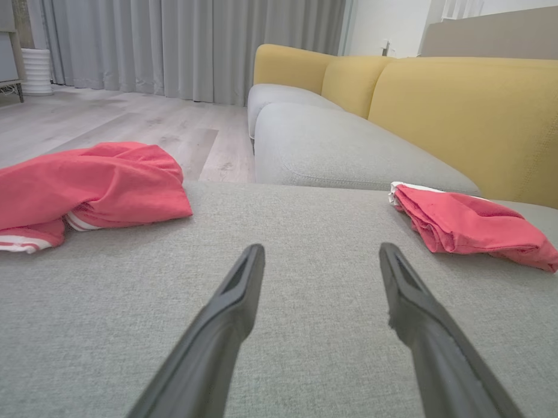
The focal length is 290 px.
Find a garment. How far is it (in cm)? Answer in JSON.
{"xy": [107, 185], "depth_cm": 24.4}
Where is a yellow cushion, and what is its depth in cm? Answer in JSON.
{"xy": [527, 122], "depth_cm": 72.0}
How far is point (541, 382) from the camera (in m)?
0.205
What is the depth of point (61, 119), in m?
1.856
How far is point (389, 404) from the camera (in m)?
0.174
